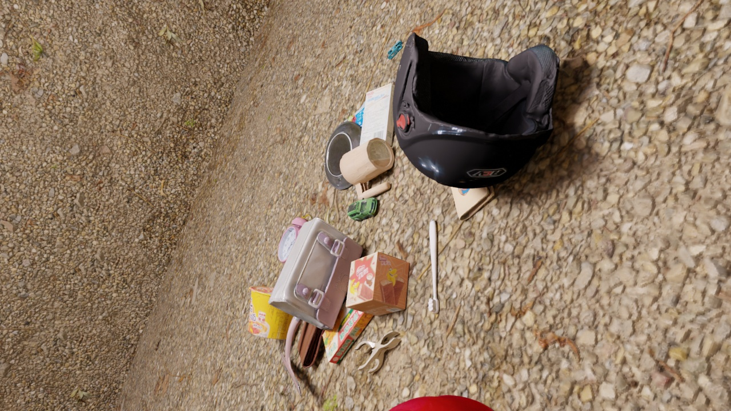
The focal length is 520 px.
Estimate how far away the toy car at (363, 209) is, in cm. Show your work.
Opposite edges: (347, 215), (378, 203)
True size parallel to the image plane ≈ 7.6 cm
Apparent size = sqrt((378 - 347)^2 + (215 - 203)^2) = 33 px
Distance = focal length * true size / apparent size = 520 * 7.6 / 33 = 119.8 cm
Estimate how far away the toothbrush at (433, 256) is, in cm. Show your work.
Opposite edges: (433, 220), (433, 313)
True size parallel to the image plane ≈ 16.5 cm
Apparent size = 313 - 220 = 93 px
Distance = focal length * true size / apparent size = 520 * 16.5 / 93 = 92.3 cm
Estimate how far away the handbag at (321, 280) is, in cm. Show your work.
Opposite edges: (337, 230), (298, 318)
True size parallel to the image plane ≈ 20.5 cm
Apparent size = sqrt((337 - 298)^2 + (318 - 230)^2) = 96 px
Distance = focal length * true size / apparent size = 520 * 20.5 / 96 = 111.0 cm
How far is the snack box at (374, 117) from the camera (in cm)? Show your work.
Opposite edges: (389, 83), (389, 144)
True size parallel to the image plane ≈ 14.7 cm
Apparent size = 144 - 83 = 61 px
Distance = focal length * true size / apparent size = 520 * 14.7 / 61 = 125.3 cm
